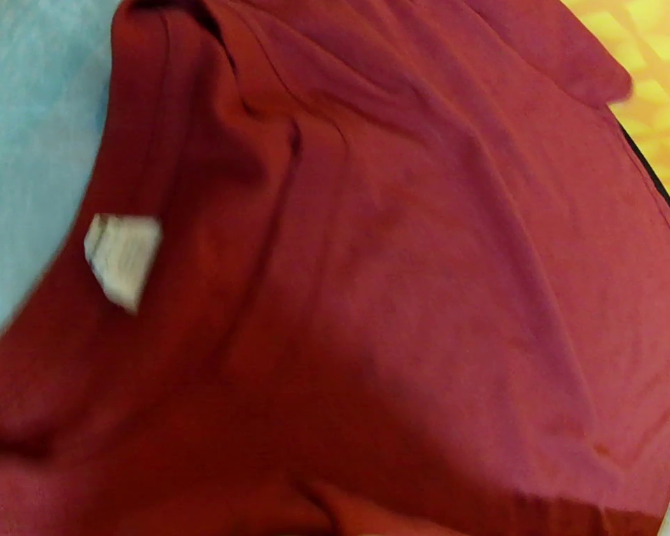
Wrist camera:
distance from camera to pixel [524, 104]	10 in.
distance from camera to the big dark red cloth T-shirt @ [401, 273]	7 in.
distance from camera to pixel [131, 502]	5 in.
distance from camera to pixel [160, 10]	5 in.
distance from camera to pixel [536, 306]	9 in.
distance from camera to pixel [539, 259]	9 in.
